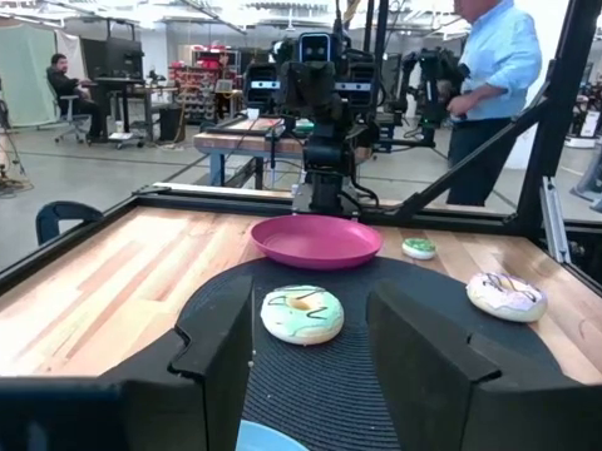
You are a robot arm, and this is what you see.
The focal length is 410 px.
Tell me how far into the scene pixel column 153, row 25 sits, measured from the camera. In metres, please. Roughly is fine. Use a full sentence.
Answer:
The distance from the camera to pixel column 153, row 25 is 4.54m.
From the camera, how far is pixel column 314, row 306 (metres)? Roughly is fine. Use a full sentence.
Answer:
Relative to the camera, pixel column 314, row 306 sits at a depth of 0.43m.
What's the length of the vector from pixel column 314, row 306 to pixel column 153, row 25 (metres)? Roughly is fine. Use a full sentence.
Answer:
The estimated distance from pixel column 153, row 25 to pixel column 314, row 306 is 5.04m.
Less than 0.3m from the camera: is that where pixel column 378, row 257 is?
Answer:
No.
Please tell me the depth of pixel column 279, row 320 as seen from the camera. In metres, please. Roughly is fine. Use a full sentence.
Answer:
As far as I can tell, pixel column 279, row 320 is 0.41m from the camera.
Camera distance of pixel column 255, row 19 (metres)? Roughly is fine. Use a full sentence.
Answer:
Pixel column 255, row 19 appears at a camera distance of 4.52m.
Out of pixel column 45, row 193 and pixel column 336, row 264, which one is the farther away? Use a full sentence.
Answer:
Between pixel column 45, row 193 and pixel column 336, row 264, the more distant from the lens is pixel column 45, row 193.
